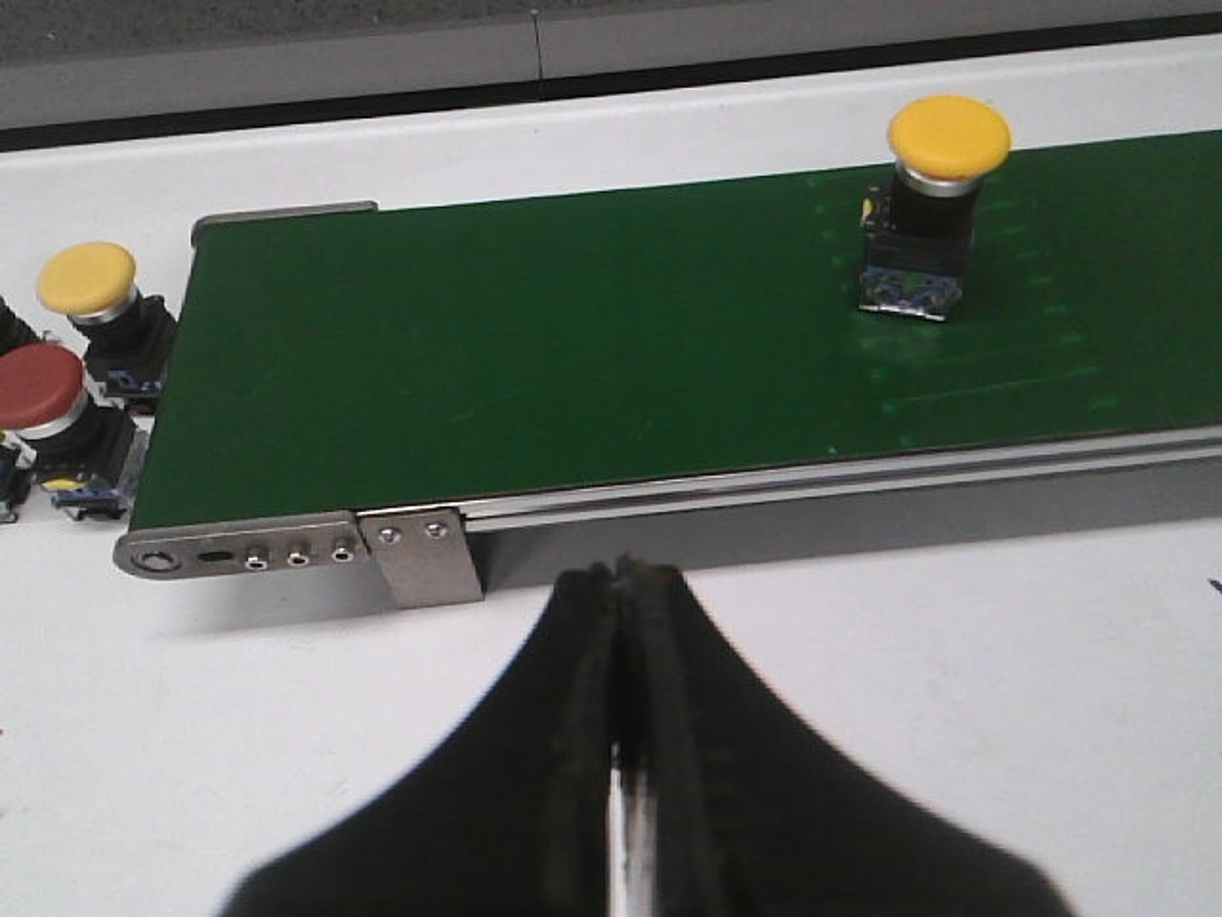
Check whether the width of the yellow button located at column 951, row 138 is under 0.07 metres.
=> Yes
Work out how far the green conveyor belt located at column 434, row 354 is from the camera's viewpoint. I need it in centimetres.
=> 35
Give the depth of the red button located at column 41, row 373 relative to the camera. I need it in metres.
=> 0.34
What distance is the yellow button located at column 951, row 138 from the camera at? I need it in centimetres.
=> 31
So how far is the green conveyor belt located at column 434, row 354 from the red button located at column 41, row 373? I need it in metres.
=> 0.14
